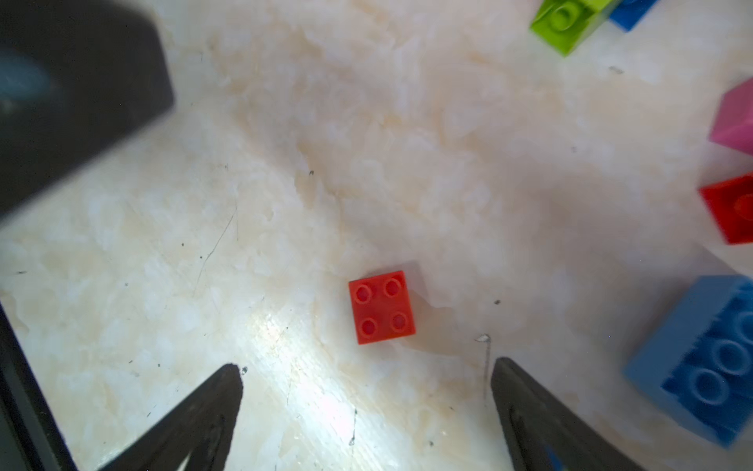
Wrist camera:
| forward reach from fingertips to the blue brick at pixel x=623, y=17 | 0.15m |
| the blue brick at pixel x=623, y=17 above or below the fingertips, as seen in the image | Above |
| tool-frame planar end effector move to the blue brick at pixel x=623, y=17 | Right: 0.16m and up: 0.12m |
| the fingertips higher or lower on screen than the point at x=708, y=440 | Higher |
